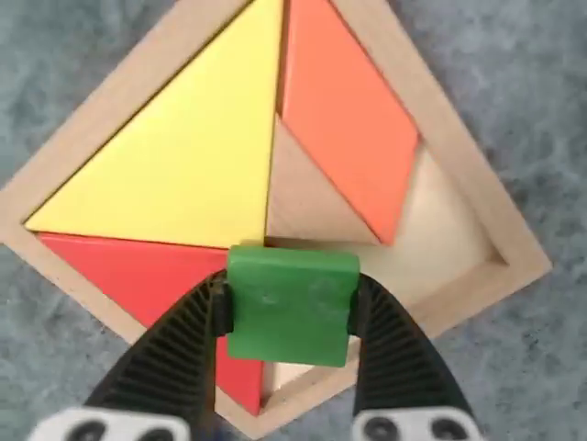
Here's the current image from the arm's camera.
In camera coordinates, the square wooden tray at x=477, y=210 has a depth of 13.2 cm.
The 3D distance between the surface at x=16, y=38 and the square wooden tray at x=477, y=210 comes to 14.4 cm.
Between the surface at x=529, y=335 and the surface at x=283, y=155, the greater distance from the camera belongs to the surface at x=529, y=335.
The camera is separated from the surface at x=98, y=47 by 11.7 cm.
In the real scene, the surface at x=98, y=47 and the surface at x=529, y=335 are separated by 18.2 cm, point to point.
